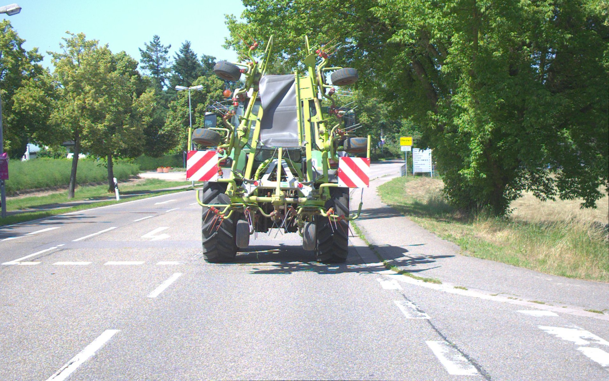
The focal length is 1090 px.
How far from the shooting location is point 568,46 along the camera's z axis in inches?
942

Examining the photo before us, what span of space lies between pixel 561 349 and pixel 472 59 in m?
17.1

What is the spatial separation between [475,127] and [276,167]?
437 inches

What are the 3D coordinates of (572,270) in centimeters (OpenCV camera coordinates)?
(368, 114, 1484)

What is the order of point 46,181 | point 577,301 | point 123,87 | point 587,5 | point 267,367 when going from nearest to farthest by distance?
point 267,367 → point 577,301 → point 587,5 → point 123,87 → point 46,181

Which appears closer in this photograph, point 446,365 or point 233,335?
point 446,365

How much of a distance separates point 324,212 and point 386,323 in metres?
4.72

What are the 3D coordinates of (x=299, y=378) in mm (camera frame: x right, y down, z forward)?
(-19, 1358, 7764)

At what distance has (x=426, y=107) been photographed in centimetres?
3107

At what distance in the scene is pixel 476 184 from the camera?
30467 millimetres

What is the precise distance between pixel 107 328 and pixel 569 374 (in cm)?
432

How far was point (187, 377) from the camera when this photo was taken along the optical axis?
769cm

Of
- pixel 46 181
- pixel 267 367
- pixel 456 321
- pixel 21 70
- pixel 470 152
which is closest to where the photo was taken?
pixel 267 367

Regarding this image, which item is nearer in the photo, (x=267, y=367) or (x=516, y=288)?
(x=267, y=367)

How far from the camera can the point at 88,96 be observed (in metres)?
55.9

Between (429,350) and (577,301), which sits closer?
(429,350)

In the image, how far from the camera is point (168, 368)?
8.03m

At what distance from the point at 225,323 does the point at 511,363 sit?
308 cm

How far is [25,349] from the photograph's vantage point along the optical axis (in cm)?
889

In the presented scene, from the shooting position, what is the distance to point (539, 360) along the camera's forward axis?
8.55 meters

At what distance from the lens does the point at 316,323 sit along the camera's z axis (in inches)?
411

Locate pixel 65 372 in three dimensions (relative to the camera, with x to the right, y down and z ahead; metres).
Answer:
(-1.72, 1.35, 7.92)

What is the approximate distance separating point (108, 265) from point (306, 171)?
3318 mm
